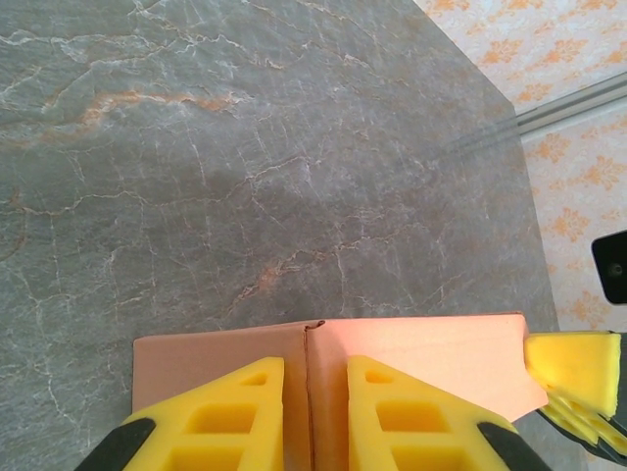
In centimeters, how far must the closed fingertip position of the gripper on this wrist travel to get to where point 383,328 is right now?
2.5

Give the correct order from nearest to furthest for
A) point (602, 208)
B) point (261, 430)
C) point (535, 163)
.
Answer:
point (261, 430) → point (602, 208) → point (535, 163)

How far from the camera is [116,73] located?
176mm

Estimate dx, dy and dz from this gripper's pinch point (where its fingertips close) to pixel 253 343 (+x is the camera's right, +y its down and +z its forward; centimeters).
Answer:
(-1.6, -0.7, 0.7)

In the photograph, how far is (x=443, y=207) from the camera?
0.386 m

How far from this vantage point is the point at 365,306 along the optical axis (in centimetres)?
26.6

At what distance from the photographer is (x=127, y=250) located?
163 mm

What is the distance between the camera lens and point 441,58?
47.4 cm

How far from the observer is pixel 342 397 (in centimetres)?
8.5

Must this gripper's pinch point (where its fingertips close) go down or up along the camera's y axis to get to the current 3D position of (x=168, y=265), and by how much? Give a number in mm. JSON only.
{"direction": "up", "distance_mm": 22}

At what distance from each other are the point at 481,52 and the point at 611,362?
1.674 ft

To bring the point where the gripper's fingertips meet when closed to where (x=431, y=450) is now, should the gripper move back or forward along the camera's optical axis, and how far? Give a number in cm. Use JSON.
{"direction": "back", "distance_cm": 3.6}

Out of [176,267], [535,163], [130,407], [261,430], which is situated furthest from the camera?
[535,163]

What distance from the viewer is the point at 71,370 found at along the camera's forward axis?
5.49 inches

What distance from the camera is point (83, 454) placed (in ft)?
0.448

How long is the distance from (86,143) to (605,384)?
0.787 feet

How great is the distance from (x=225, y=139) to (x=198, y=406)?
0.167m

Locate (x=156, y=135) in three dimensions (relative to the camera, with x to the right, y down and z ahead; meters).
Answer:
(-0.073, -0.048, 0.183)

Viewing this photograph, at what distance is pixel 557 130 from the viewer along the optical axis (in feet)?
2.213

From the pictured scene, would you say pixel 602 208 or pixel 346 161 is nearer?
pixel 346 161

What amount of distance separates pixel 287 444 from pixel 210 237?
0.125 m

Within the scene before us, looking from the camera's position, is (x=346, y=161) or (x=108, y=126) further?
(x=346, y=161)

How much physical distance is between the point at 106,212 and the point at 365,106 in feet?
0.761

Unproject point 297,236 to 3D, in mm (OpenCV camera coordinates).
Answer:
(-7, 0, 235)

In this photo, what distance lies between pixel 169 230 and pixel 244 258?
43 millimetres

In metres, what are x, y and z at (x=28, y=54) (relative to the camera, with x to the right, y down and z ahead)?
(-0.111, -0.072, 0.152)
